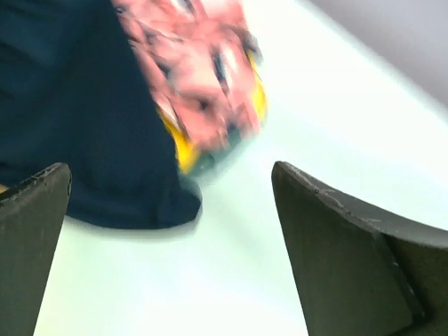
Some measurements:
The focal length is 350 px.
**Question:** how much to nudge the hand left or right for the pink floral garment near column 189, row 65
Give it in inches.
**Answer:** right by 0.8

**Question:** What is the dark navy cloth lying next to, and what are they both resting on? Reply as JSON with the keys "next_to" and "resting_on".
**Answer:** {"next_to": "pink patterned cloth", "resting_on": "pale, whitish surface"}

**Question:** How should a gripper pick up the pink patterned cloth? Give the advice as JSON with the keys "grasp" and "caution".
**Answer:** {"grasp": "pinch a raised fold and lift slowly", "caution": "avoid dragging the neighbouring dark cloth along with it"}

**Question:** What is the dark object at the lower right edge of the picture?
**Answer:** A gripper finger

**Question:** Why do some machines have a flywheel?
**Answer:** A flywheel stores rotational energy and helps keep the machine's speed steady.

